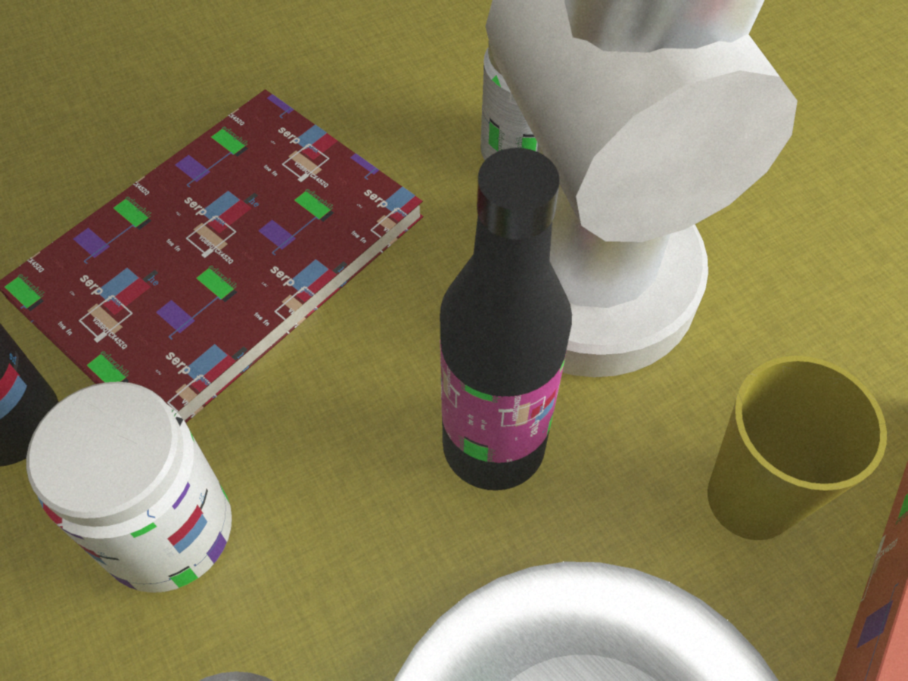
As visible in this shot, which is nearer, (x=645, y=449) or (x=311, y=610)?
(x=311, y=610)

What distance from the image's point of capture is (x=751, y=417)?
486mm

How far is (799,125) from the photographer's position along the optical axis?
2.179 ft

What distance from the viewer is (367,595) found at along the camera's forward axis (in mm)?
491

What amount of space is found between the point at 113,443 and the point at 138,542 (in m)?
0.05

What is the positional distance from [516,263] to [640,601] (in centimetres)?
21.5

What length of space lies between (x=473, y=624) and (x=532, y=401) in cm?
12.5

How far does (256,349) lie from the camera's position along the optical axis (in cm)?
55.8

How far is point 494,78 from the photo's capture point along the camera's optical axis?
0.57 metres

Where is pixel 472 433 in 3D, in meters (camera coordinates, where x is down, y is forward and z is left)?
(0.047, 0.465, -0.009)

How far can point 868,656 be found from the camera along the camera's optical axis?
43.4 cm

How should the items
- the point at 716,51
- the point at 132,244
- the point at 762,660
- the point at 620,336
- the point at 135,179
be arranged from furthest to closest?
the point at 135,179 → the point at 132,244 → the point at 620,336 → the point at 762,660 → the point at 716,51

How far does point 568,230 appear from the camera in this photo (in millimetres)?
493

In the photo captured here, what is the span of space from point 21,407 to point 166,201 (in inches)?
6.72

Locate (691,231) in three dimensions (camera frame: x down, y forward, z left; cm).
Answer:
(-6.8, 57.2, -14.7)

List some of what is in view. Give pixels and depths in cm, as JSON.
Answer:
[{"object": "cup", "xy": [798, 440], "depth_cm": 49.5}, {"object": "book", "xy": [213, 255], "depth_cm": 58.4}]

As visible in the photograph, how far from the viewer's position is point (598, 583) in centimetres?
48.1
